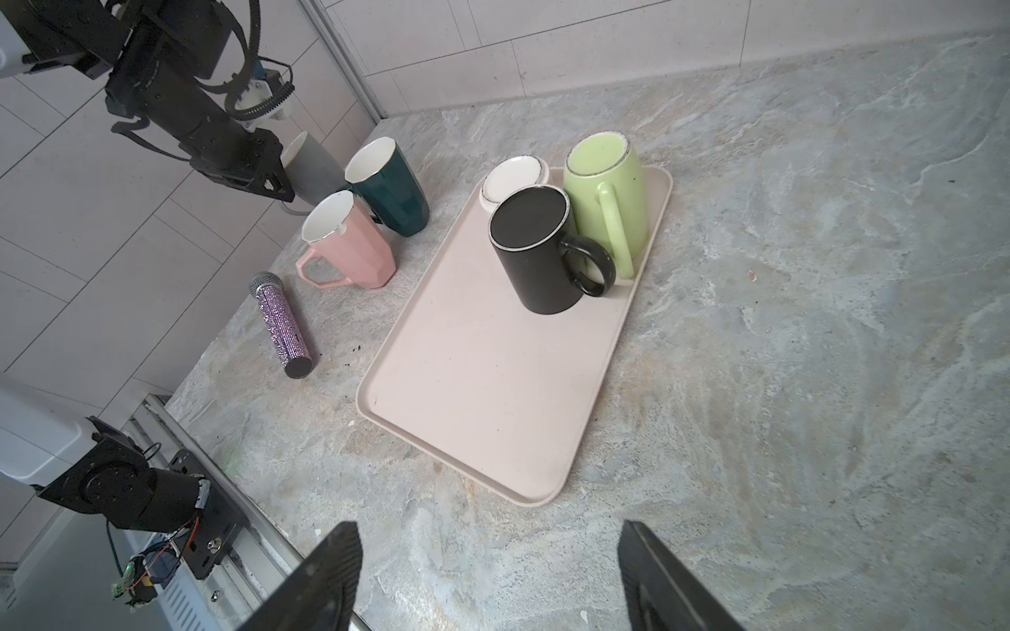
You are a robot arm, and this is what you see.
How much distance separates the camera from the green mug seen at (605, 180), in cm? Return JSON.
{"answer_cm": 31.0}
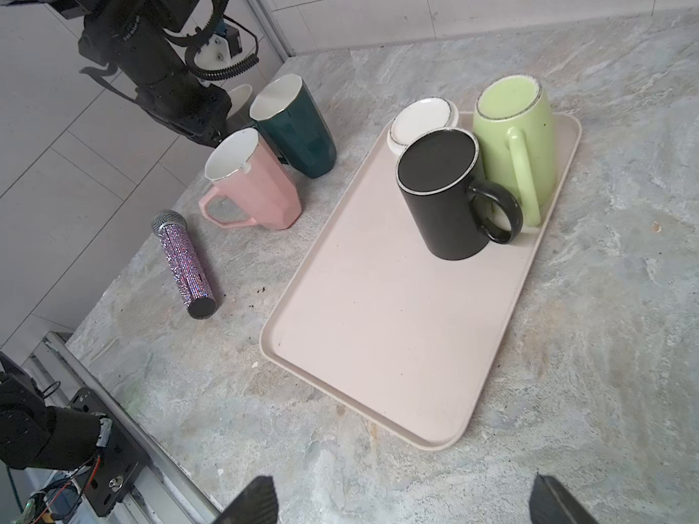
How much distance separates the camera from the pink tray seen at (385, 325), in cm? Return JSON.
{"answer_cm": 37.3}
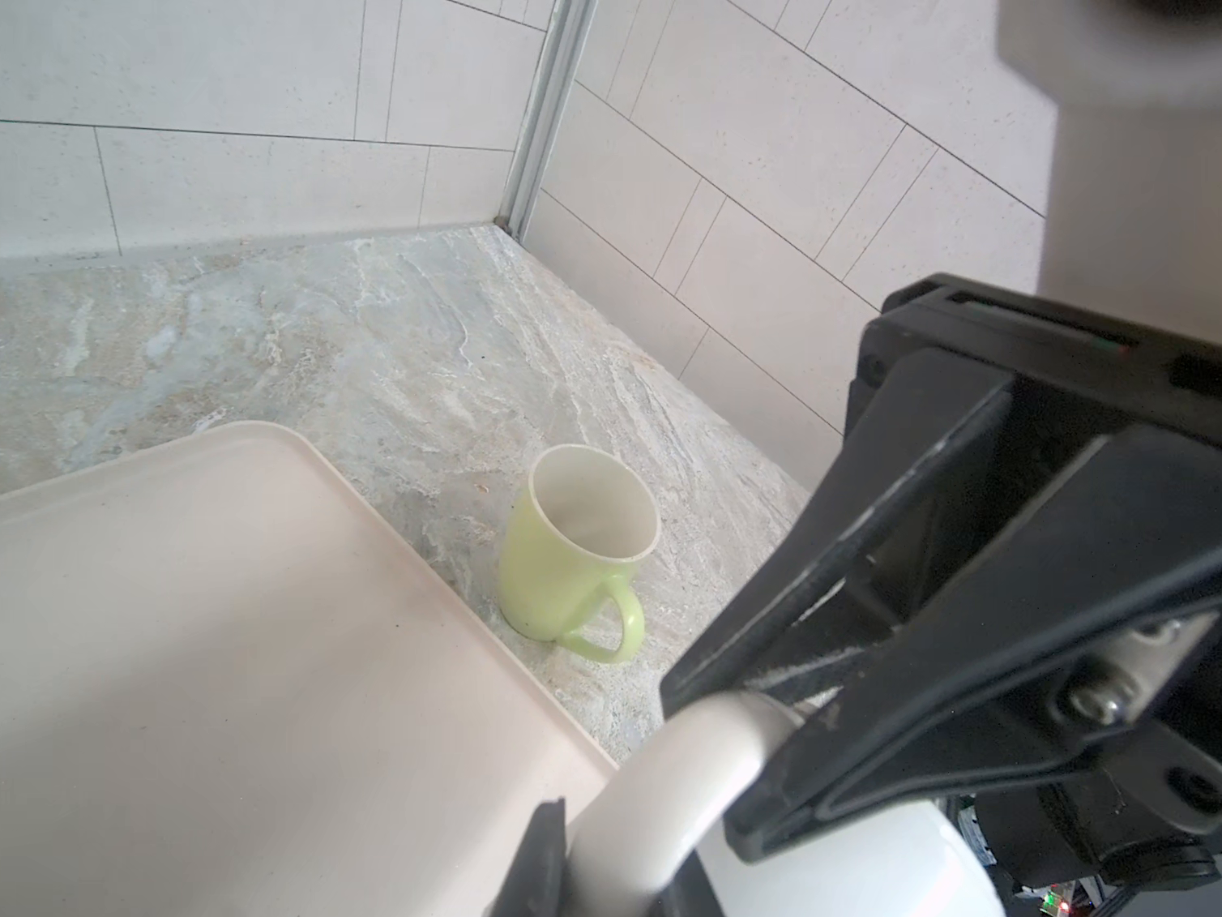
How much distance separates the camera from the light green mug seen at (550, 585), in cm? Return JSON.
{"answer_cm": 31.2}
